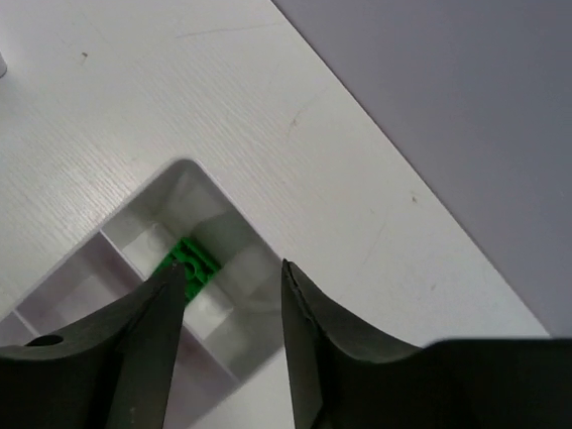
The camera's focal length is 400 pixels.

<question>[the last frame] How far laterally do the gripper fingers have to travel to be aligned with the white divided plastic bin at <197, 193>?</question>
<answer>left 1.9 cm</answer>
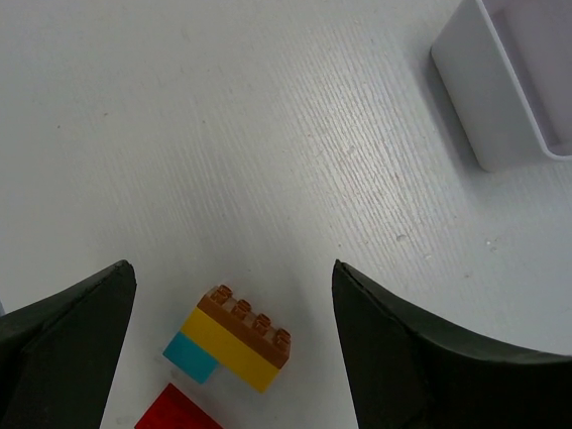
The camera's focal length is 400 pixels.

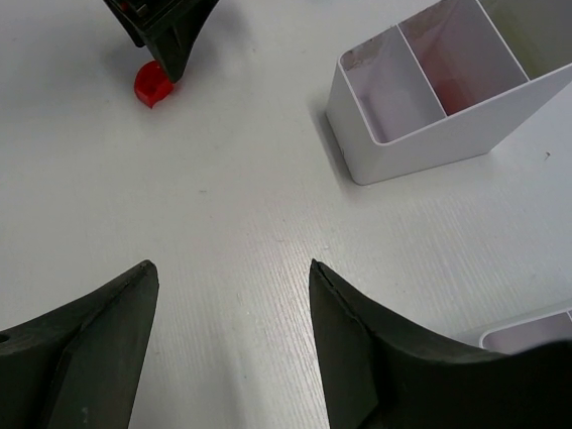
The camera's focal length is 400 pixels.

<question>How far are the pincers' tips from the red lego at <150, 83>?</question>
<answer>about 29.7 cm</answer>
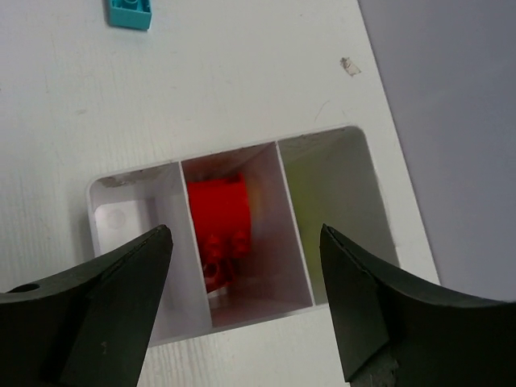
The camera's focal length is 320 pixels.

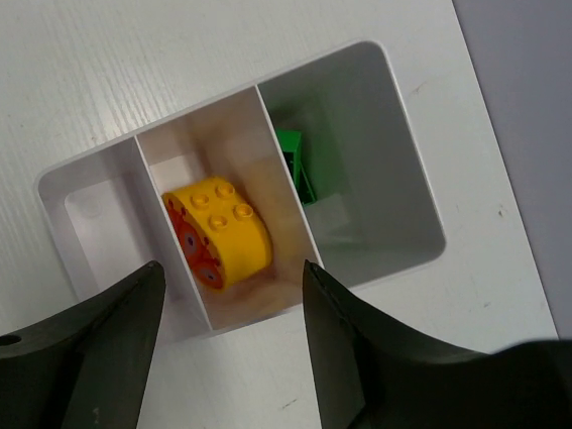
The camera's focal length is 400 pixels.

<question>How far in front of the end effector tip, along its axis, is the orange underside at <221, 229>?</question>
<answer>about 4.1 cm</answer>
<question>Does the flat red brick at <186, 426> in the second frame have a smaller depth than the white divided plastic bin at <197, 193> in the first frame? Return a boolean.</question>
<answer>false</answer>
